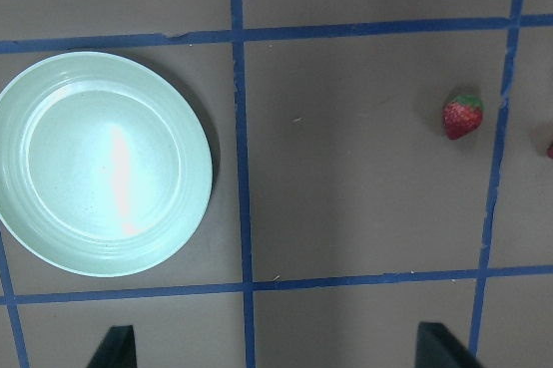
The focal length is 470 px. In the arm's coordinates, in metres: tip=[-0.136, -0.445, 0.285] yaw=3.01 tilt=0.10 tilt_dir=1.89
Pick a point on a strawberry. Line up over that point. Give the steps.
Strawberry: pixel (463, 112)
Where the gripper would land: (247, 172)
Offset right in the image: about 0.184 m
Offset up in the image: about 0.053 m
Image right, in the arm's axes = (cos(yaw), sin(yaw)) = (cos(3.01), sin(3.01)) = (-0.991, 0.131)
Image up, in the arm's axes = (-sin(yaw), cos(yaw)) = (-0.131, -0.991)
Move = offset right * image right + offset up * image up = 0.184 * (-0.991, 0.131) + 0.053 * (-0.131, -0.991) = (-0.189, -0.028) m
New position = tip + move = (-0.136, -0.445) + (-0.189, -0.028) = (-0.325, -0.473) m
Distance to move = sqrt((-0.189)^2 + (-0.028)^2) = 0.191 m
Lined up before the move (within 0.02 m)? 0.191 >= 0.02, so no
